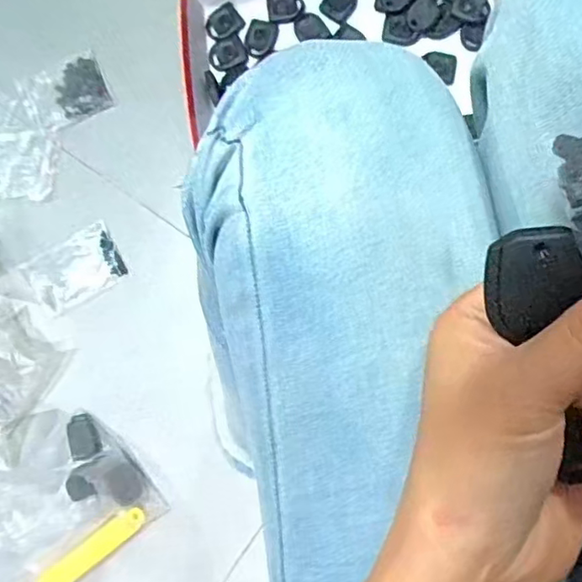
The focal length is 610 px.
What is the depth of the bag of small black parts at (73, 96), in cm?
65.4
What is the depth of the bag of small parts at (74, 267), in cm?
65.1
